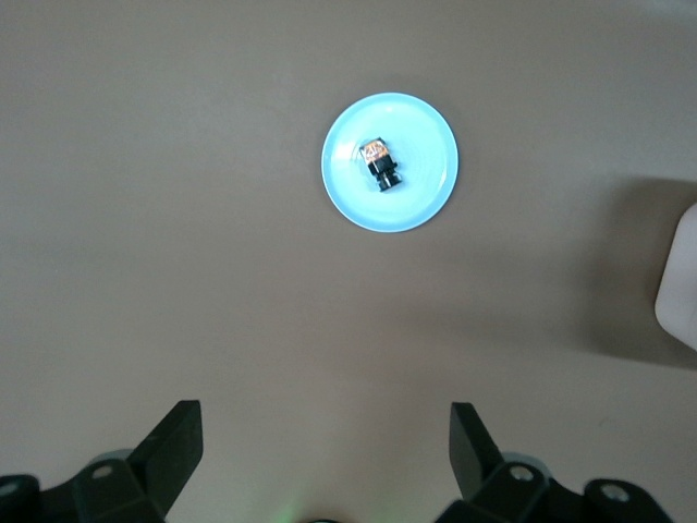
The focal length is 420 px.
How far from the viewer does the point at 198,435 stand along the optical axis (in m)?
0.15

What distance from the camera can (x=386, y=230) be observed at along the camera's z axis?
23.51 inches

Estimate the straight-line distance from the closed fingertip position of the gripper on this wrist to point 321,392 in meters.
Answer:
0.52

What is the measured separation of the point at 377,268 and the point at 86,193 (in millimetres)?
458

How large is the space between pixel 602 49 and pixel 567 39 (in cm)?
4.7

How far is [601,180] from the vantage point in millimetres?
572

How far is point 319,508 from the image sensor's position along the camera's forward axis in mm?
707

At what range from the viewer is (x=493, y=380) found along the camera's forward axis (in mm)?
638

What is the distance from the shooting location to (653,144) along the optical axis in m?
0.56

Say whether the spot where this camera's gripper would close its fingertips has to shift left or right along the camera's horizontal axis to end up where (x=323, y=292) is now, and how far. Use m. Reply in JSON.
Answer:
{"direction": "left", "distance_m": 0.032}

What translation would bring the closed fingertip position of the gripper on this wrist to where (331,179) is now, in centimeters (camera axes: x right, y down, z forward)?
(-1.8, -18.4, 42.6)

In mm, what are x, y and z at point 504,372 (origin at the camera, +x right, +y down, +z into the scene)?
(230, 159, 634)

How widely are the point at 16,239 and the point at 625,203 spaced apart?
2.995 ft

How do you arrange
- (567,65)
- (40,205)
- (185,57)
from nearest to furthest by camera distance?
(567,65) < (185,57) < (40,205)

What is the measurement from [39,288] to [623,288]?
895 millimetres

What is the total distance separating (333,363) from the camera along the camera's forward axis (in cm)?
65.5

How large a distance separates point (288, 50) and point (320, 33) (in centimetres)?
5.0

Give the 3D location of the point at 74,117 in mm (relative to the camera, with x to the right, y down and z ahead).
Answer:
(-411, -221, 620)

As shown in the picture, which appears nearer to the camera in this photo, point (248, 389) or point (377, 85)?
point (377, 85)

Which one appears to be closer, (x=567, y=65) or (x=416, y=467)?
(x=567, y=65)

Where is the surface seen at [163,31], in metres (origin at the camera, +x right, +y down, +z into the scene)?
(-0.264, -0.329, 0.586)

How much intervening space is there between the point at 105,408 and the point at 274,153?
51.6 cm

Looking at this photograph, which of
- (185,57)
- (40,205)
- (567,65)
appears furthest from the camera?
(40,205)

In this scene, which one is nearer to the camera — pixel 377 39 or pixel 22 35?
pixel 377 39

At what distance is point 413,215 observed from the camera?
59.5 cm

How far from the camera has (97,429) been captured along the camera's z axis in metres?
0.72

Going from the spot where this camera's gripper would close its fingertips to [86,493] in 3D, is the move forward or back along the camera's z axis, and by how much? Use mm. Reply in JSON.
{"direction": "back", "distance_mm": 67}
